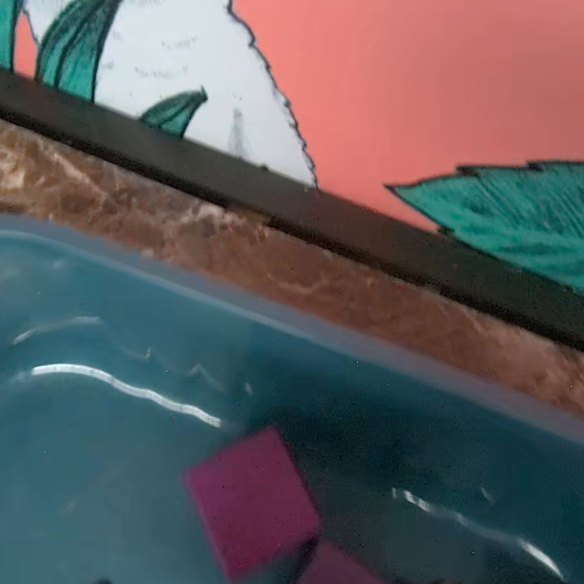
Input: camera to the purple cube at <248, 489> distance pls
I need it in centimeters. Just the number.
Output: 13.8
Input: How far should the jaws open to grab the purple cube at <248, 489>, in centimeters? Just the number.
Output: 2.8
